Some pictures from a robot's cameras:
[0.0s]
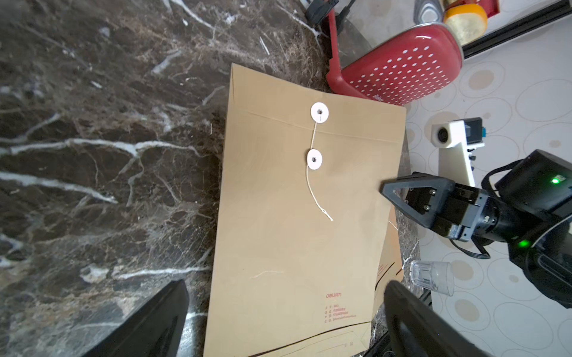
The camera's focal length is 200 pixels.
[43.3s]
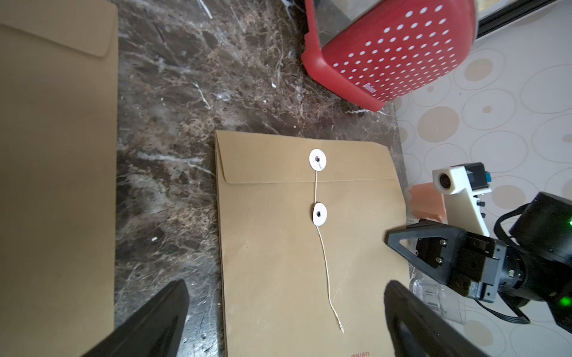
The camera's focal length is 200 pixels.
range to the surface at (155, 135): 15.4 centimeters
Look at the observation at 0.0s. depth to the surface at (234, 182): 20.4 centimeters
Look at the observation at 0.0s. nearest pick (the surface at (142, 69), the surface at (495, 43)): The surface at (142, 69)
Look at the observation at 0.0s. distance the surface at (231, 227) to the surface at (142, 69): 17.5 centimeters
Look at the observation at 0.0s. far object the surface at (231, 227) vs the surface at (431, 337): The surface at (231, 227)
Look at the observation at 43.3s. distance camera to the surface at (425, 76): 35.3 centimeters
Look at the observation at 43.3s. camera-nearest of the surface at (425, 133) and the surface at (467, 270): The surface at (467, 270)
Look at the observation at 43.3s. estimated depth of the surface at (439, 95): 62.6 centimeters
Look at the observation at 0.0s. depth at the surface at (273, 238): 22.7 centimeters
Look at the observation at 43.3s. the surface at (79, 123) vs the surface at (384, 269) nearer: The surface at (79, 123)
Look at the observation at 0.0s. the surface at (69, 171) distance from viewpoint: 16.0 centimeters
